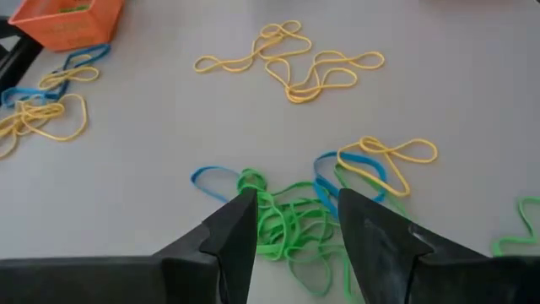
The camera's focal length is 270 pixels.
The orange basket at <79, 28> — how far ahead of the fingertips along the approach axis? Only counting the approach direction, the orange basket at <79, 28> is forward of the fingertip plane by 0.320 metres.
My fingers vs the orange basket at <79, 28>: how far apart, left to right? Laterally, the orange basket at <79, 28> lies away from the gripper tips by 0.283 metres left.
In the wrist cam view, is the orange basket at <79, 28> up or down from where the gripper points, and by how much? Aligning the fingers with the orange basket at <79, 28>, as seen in the wrist camera, takes a vertical move of 0.092 metres up.
